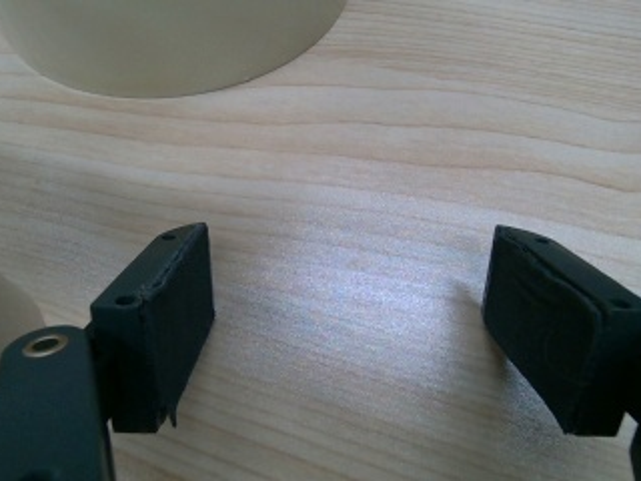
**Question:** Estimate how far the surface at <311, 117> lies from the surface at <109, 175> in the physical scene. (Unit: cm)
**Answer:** 6.2 centimetres

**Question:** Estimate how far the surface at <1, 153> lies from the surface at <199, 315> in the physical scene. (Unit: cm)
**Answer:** 9.1 centimetres

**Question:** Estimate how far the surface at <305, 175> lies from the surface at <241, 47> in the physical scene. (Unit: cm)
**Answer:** 4.7 centimetres

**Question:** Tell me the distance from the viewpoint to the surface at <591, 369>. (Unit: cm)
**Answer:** 6.5 centimetres

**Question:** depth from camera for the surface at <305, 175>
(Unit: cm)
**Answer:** 12.5 centimetres

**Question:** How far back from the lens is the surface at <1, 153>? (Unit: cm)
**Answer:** 12.7 centimetres

